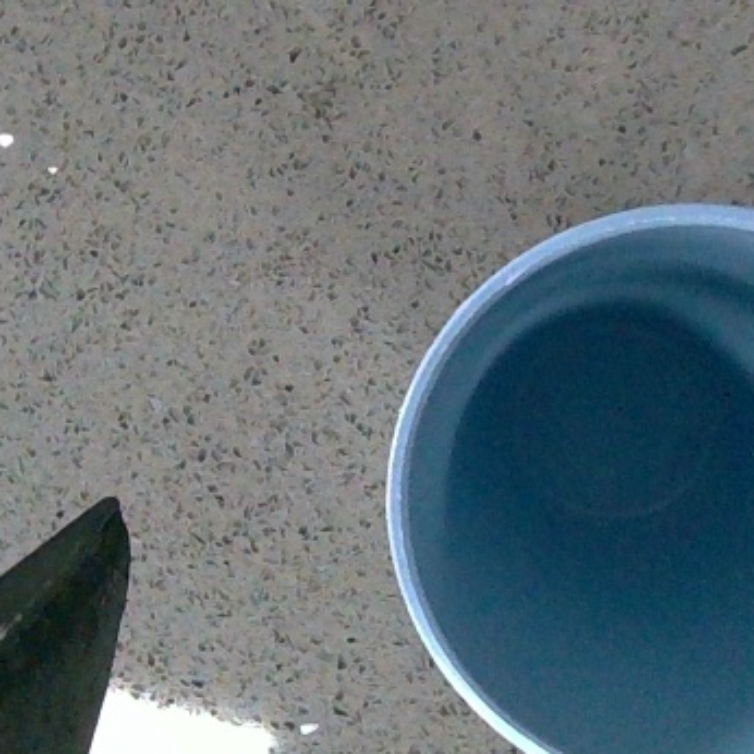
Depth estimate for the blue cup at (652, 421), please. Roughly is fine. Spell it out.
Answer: Twenty-one centimetres.
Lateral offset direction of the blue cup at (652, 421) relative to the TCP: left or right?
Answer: Right.
